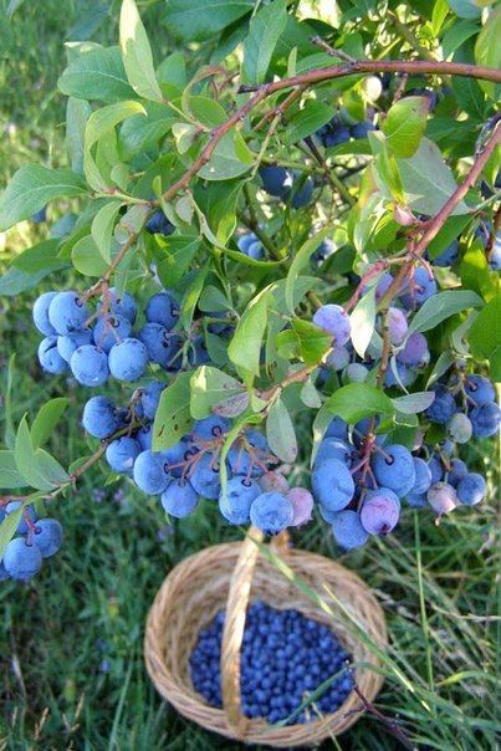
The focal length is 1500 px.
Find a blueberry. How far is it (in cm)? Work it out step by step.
Position in the image: (394, 469)
Edges: (386, 448), (404, 494)
Size in the image = √((404 − 386)² + (494 − 448)²) = 49 px
Physical size ≈ 1.7 cm
Depth = focal length × physical size ÷ size in the image = 1500 × 1.7 ÷ 49 = 52.0 cm
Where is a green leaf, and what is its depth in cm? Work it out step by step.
Position in the image: (250, 335)
Edges: (241, 369), (265, 287)
Size in the image = √((265 − 241)² + (369 − 287)²) = 85 px
Physical size ≈ 2.7 cm
Depth = focal length × physical size ÷ size in the image = 1500 × 2.7 ÷ 85 = 47.6 cm
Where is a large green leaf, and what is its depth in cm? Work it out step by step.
Position in the image: (97, 76)
Edges: (60, 77), (126, 76)
Size in the image = √((126 − 60)² + (77 − 76)²) = 66 px
Physical size ≈ 2.4 cm
Depth = focal length × physical size ÷ size in the image = 1500 × 2.4 ÷ 66 = 54.5 cm
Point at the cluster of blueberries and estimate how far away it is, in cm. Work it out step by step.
Position in the image: (197, 464)
Edges: (85, 414), (308, 514)
Size in the image = √((308 − 85)² + (514 − 414)²) = 244 px
Physical size ≈ 8.8 cm
Depth = focal length × physical size ÷ size in the image = 1500 × 8.8 ÷ 244 = 54.1 cm
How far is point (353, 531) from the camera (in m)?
0.527
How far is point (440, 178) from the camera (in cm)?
53.5
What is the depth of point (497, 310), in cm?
54.1
